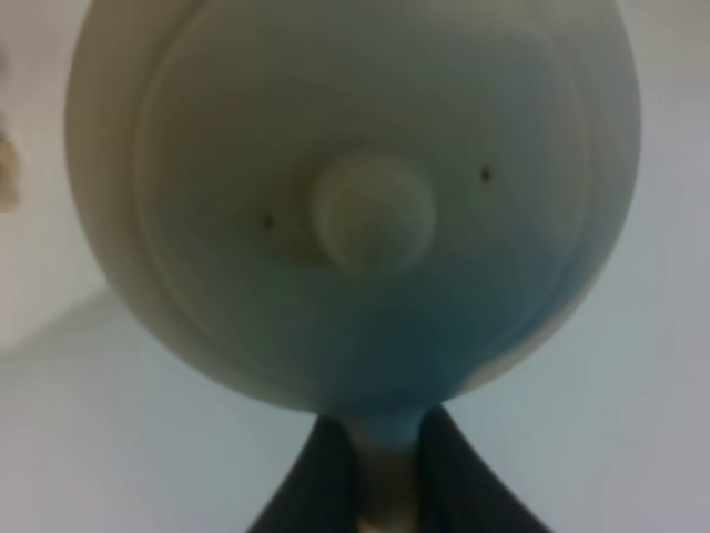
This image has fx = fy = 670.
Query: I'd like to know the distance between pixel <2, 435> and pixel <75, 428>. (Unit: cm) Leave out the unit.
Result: 6.0
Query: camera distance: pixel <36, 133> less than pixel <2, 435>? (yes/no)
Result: Yes
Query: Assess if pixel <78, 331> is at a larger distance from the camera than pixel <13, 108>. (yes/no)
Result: Yes
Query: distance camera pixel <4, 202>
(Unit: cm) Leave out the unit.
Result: 29.5
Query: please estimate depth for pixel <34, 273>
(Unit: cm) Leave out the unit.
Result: 38.0
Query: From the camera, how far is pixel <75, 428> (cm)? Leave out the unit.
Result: 43.5
